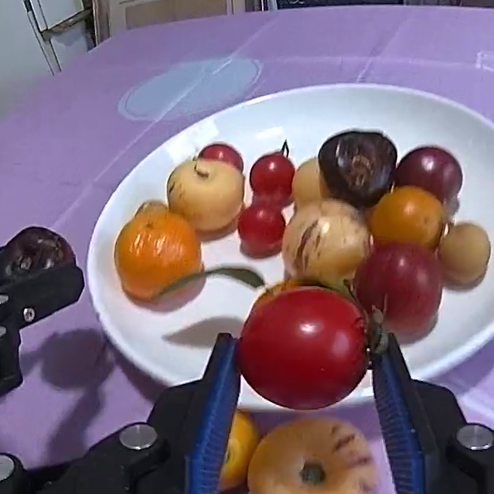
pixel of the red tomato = <302, 346>
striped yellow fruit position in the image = <312, 484>
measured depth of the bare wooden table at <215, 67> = not found
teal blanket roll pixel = not found
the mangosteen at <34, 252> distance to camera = 190 mm
